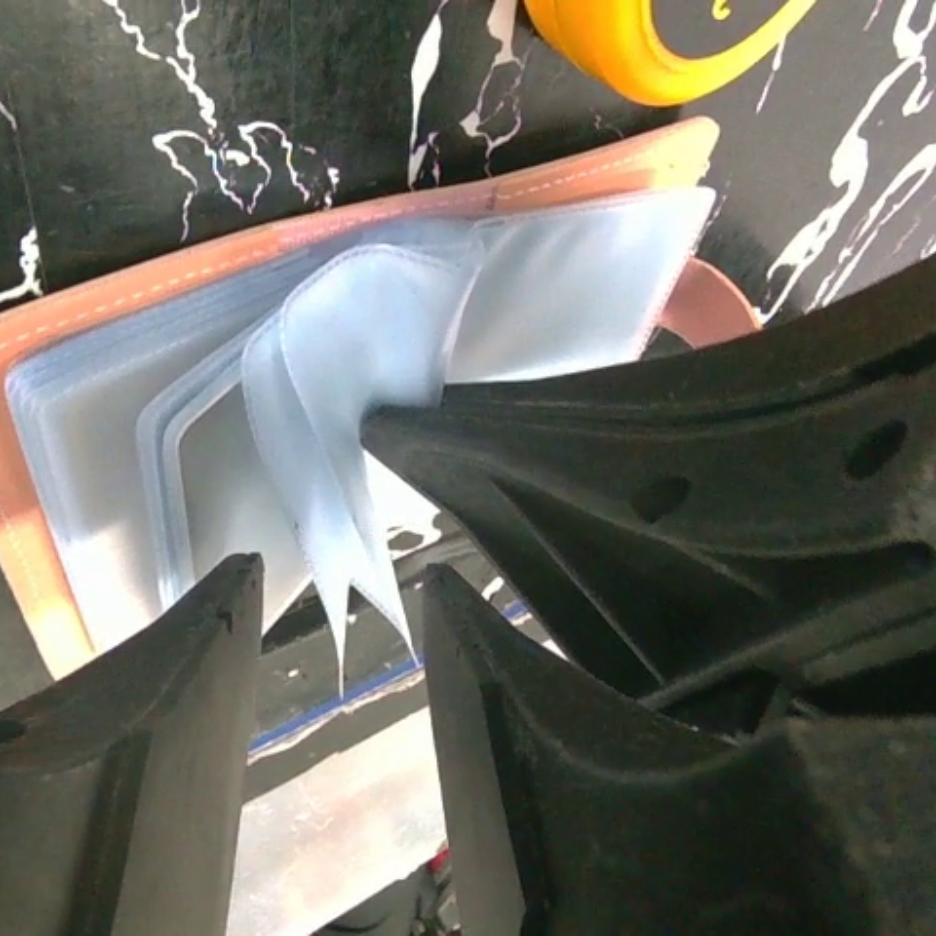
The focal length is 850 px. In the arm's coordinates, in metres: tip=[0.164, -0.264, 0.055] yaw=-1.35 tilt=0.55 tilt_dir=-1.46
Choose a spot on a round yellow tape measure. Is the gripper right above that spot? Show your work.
Round yellow tape measure: at (665, 49)
Spot straight below the gripper: (272, 482)
Error right in the image ≈ 0.069 m
Error up in the image ≈ 0.069 m
Image right, in the arm's axes = (cos(yaw), sin(yaw)) = (cos(-1.35), sin(-1.35)) = (0.219, -0.976)
Image up, in the arm's axes = (-sin(yaw), cos(yaw)) = (0.976, 0.219)
Move = error right × image right + error up × image up = 0.069 × (0.219, -0.976) + 0.069 × (0.976, 0.219) = (0.082, -0.052) m
Goal = tip + move = (0.164, -0.264) + (0.082, -0.052) = (0.246, -0.316) m
Length of the move = √(0.082² + (-0.052)²) = 0.097 m
Lined up (within 0.02 m)? 0.097 ≥ 0.02, so no
